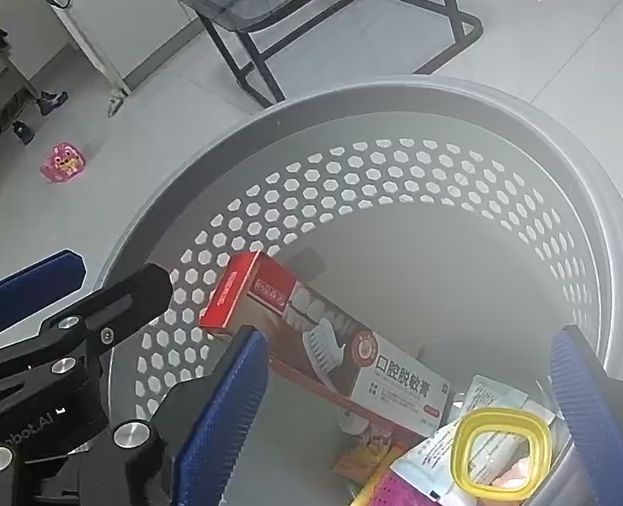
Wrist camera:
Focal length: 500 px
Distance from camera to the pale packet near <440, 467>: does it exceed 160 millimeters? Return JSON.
{"value": true}
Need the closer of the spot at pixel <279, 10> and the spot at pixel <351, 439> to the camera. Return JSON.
{"value": "spot at pixel <351, 439>"}
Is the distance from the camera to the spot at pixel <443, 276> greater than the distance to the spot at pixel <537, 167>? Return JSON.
{"value": true}
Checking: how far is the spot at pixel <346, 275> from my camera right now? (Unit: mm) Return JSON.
{"value_mm": 363}
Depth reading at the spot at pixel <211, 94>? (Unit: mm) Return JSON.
{"value_mm": 1828}
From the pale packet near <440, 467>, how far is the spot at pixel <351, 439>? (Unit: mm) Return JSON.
{"value_mm": 94}
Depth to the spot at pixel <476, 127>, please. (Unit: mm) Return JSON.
{"value_mm": 228}
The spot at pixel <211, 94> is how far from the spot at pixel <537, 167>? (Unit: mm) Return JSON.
{"value_mm": 1791}
